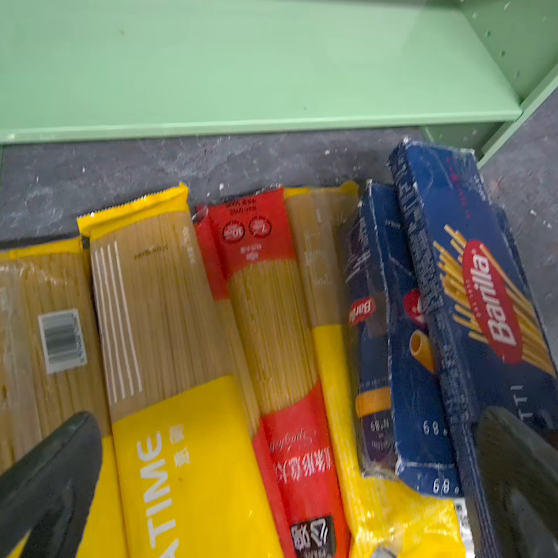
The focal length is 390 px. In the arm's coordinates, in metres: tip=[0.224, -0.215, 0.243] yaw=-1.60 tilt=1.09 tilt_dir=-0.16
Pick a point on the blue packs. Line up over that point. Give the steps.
Blue packs: pixel (382, 344)
Going straight down, the gripper lands at: (221, 479)
Offset right in the image ≈ 0.103 m
Offset up in the image ≈ 0.076 m
Image right, in the arm's axes = (cos(yaw), sin(yaw)) = (cos(-1.60), sin(-1.60)) = (-0.029, -1.000)
Image up, in the arm's axes = (-sin(yaw), cos(yaw)) = (1.000, -0.029)
Move = offset right · image right + offset up · image up = 0.103 · (-0.029, -1.000) + 0.076 · (1.000, -0.029) = (0.073, -0.105) m
Target = tip + move = (0.224, -0.215) + (0.073, -0.105) = (0.297, -0.320) m
Distance to move = √(0.073² + (-0.105)²) = 0.128 m
Already lined up (within 0.02 m)? 0.128 ≥ 0.02, so no
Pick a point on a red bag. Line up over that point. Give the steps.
Red bag: pixel (271, 308)
Going straight down, the gripper lands at: (221, 479)
Offset right in the image ≈ 0.032 m
Offset up in the image ≈ 0.113 m
Image right, in the arm's axes = (cos(yaw), sin(yaw)) = (cos(-1.60), sin(-1.60)) = (-0.029, -1.000)
Image up, in the arm's axes = (-sin(yaw), cos(yaw)) = (1.000, -0.029)
Move = offset right · image right + offset up · image up = 0.032 · (-0.029, -1.000) + 0.113 · (1.000, -0.029) = (0.112, -0.035) m
Target = tip + move = (0.224, -0.215) + (0.112, -0.035) = (0.336, -0.250) m
Distance to move = √(0.112² + (-0.035)²) = 0.117 m
Already lined up (within 0.02 m)? 0.117 ≥ 0.02, so no
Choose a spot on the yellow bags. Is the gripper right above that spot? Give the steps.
Yellow bags: pixel (169, 369)
Going straight down, the gripper lands at: (221, 479)
Offset right in the image ≈ -0.041 m
Offset up in the image ≈ 0.059 m
Image right, in the arm's axes = (cos(yaw), sin(yaw)) = (cos(-1.60), sin(-1.60)) = (-0.029, -1.000)
Image up, in the arm's axes = (-sin(yaw), cos(yaw)) = (1.000, -0.029)
Move = offset right · image right + offset up · image up = -0.041 · (-0.029, -1.000) + 0.059 · (1.000, -0.029) = (0.060, 0.039) m
Target = tip + move = (0.224, -0.215) + (0.060, 0.039) = (0.284, -0.176) m
Distance to move = √(0.060² + 0.039²) = 0.072 m
Lined up (within 0.02 m)? 0.072 ≥ 0.02, so no
